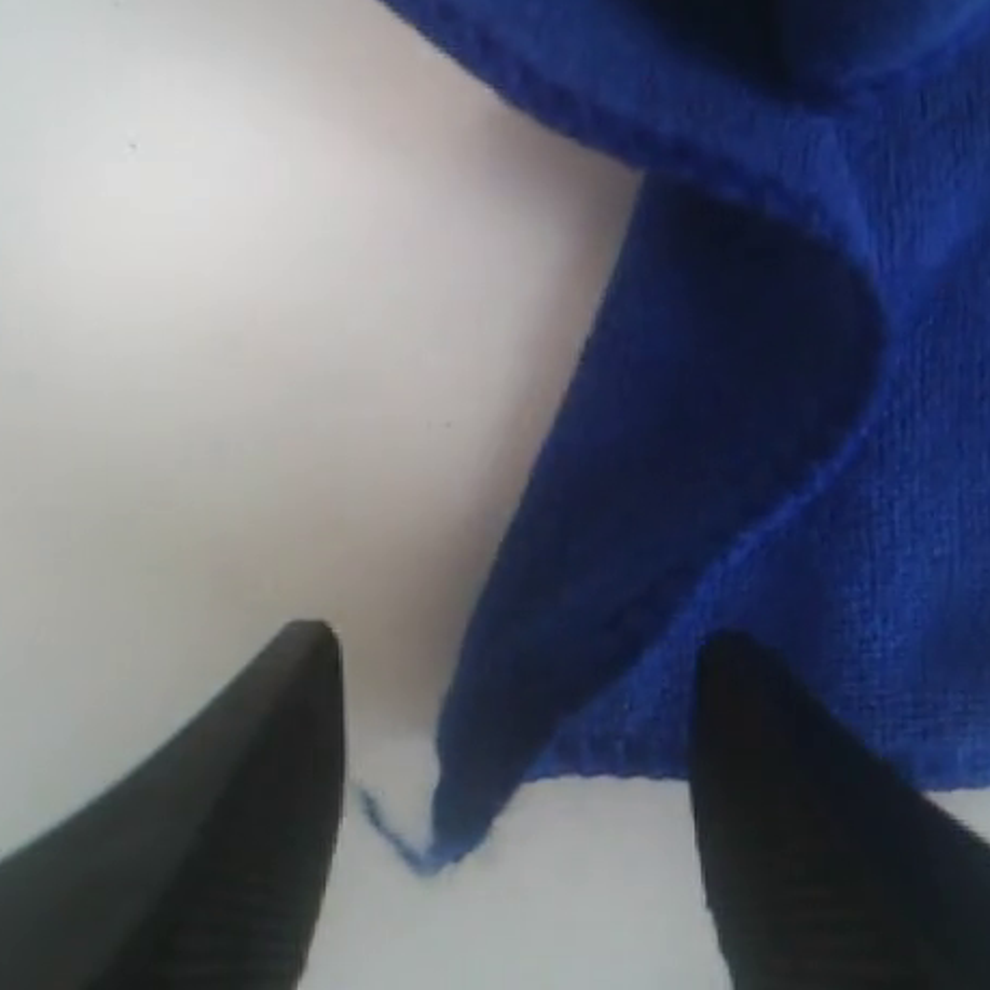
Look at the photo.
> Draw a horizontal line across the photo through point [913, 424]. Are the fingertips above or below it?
Below.
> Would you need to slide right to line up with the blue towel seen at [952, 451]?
Yep.
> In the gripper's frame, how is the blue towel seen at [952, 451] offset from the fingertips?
Right 5.5 cm, up 2.2 cm, forward 2.2 cm.
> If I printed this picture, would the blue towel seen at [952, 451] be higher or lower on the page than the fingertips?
Higher.
